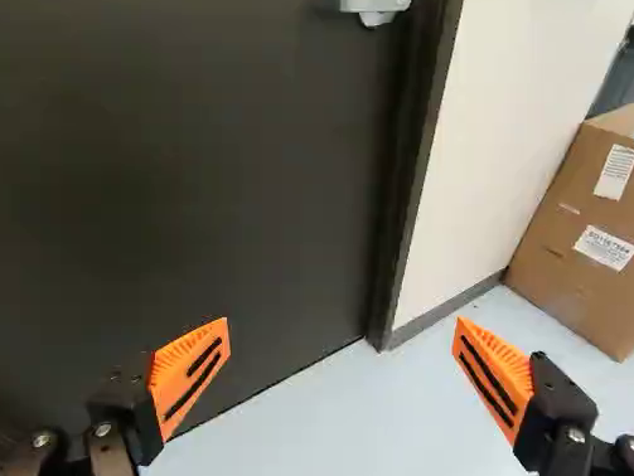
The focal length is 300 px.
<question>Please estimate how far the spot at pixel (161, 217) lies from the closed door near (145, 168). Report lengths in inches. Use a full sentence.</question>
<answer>In the real scene, the spot at pixel (161, 217) and the closed door near (145, 168) are separated by 3.4 in, point to point.</answer>
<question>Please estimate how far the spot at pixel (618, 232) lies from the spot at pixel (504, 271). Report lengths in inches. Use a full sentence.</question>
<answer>In the real scene, the spot at pixel (618, 232) and the spot at pixel (504, 271) are separated by 16.7 in, point to point.</answer>
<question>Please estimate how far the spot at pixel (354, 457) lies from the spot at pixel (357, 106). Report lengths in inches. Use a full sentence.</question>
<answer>In the real scene, the spot at pixel (354, 457) and the spot at pixel (357, 106) are separated by 33.8 in, point to point.</answer>
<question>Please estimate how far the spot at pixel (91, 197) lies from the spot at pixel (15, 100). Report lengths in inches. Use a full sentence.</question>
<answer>In the real scene, the spot at pixel (91, 197) and the spot at pixel (15, 100) are separated by 5.4 in, point to point.</answer>
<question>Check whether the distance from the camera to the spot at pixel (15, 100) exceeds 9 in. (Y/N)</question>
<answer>Y.</answer>
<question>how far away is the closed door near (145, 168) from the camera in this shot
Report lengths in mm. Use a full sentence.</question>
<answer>The range from the camera to the closed door near (145, 168) is 476 mm.</answer>
